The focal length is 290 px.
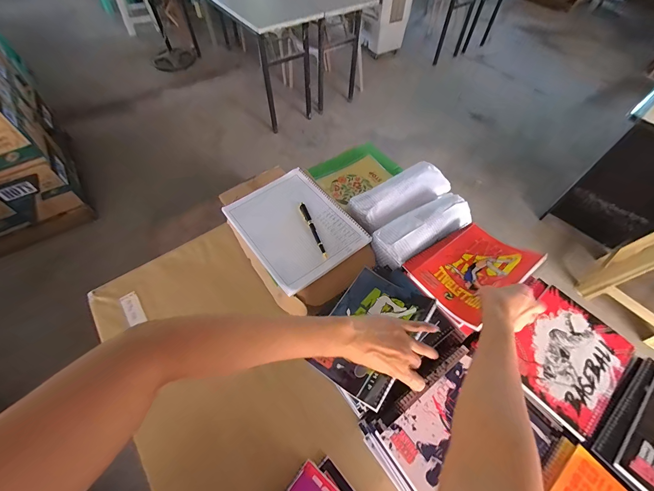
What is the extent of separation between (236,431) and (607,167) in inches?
86.29

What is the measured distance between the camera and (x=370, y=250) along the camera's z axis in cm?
62.4

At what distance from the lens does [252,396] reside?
0.536 metres

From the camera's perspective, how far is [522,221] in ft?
7.140

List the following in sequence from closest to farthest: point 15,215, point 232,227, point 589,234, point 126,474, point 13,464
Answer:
point 13,464 → point 232,227 → point 126,474 → point 15,215 → point 589,234

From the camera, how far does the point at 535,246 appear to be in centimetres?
204.4

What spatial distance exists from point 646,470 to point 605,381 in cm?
11.1

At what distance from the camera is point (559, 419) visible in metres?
0.422

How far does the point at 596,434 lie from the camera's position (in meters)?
0.421

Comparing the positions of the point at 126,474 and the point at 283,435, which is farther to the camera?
the point at 126,474

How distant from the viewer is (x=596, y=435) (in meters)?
0.420

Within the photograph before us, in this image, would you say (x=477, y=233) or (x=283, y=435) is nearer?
(x=283, y=435)

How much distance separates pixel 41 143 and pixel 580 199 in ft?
11.388

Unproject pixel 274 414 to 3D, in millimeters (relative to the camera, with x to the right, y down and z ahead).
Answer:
(-98, 315, 538)

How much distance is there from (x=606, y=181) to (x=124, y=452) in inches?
109.63

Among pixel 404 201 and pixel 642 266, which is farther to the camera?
pixel 642 266

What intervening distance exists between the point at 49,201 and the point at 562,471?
2574 mm

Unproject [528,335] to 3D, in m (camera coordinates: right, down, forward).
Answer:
(0.343, 0.153, 0.488)

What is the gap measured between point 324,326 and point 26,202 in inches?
91.25

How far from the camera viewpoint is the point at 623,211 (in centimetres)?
175.7

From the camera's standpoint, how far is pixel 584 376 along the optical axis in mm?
452

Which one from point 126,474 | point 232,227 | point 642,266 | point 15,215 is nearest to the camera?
point 232,227

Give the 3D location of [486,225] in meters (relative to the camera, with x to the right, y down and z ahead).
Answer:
(1.257, -0.162, 2.259)
